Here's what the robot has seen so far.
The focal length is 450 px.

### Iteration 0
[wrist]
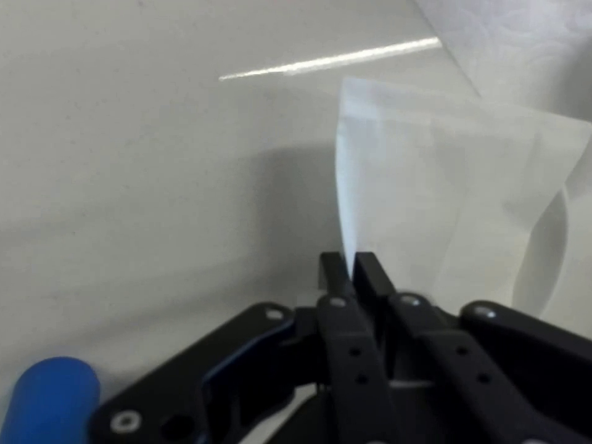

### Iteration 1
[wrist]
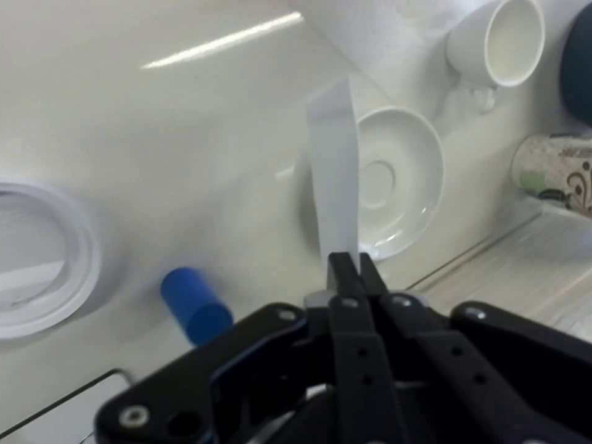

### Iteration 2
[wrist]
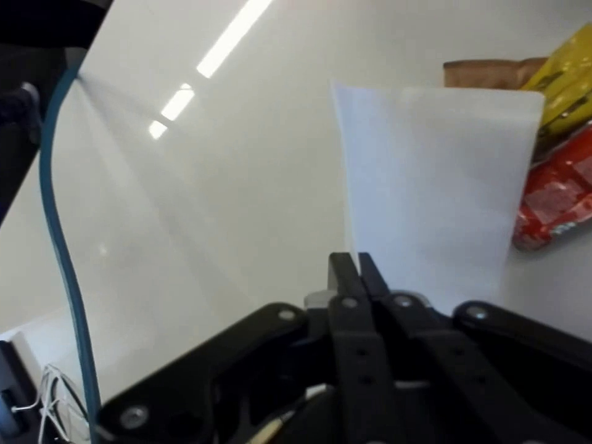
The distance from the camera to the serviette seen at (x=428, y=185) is 19.6 cm.
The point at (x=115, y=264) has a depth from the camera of 47.0 cm.
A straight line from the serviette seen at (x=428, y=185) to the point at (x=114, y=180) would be 32.2 cm long.
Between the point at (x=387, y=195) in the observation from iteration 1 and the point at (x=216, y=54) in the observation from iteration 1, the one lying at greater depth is the point at (x=387, y=195) in the observation from iteration 1.
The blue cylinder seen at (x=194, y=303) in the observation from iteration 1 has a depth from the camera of 26.1 cm.
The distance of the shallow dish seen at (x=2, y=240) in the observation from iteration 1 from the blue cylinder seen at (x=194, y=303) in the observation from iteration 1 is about 11.2 cm.
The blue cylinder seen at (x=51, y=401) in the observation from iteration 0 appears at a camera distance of 14.1 cm.
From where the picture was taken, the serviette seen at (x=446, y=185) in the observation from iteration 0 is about 19.3 cm away.
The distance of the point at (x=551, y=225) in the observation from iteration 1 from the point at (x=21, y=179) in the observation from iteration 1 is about 47.9 cm.
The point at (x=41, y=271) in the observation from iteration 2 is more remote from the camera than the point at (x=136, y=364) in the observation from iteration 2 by 9.6 cm.
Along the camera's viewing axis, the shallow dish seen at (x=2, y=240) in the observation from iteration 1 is 24.2 cm out.
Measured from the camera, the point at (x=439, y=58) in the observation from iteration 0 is 18.7 cm away.
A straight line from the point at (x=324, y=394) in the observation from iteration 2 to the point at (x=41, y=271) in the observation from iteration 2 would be 63.2 cm long.
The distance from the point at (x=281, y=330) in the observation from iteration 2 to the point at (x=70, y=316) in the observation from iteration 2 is 57.8 cm.
